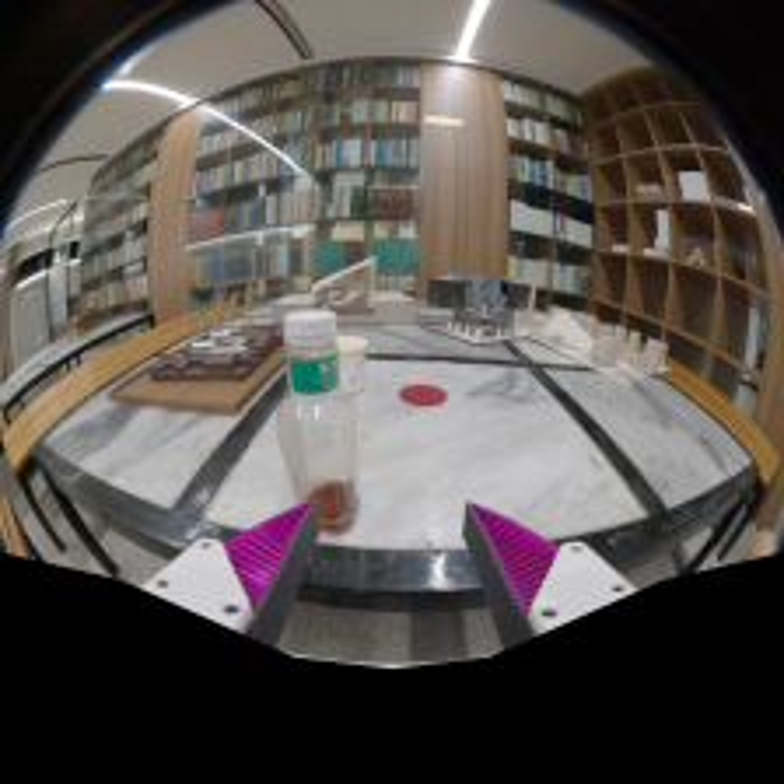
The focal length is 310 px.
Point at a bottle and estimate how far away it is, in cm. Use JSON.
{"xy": [316, 421], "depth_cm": 22.5}
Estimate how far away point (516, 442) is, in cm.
43.4
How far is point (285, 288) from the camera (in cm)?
249.9
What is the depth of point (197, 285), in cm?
247.2
